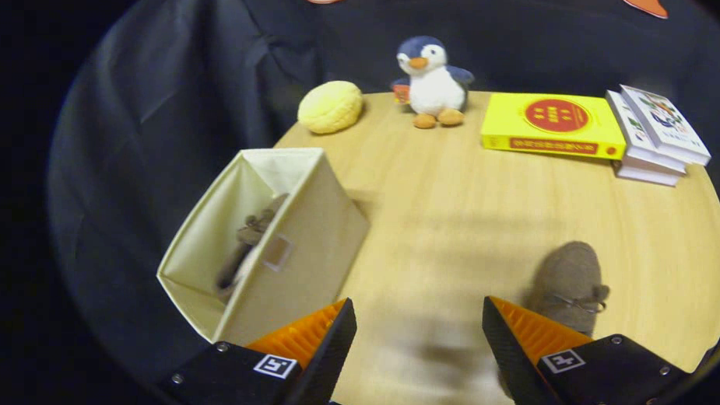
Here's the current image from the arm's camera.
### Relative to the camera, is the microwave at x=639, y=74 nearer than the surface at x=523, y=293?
not in the image

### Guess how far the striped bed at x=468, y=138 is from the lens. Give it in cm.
not in this picture

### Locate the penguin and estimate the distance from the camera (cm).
x=431, y=82, 44.8 cm

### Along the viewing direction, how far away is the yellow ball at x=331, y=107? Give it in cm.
55.9

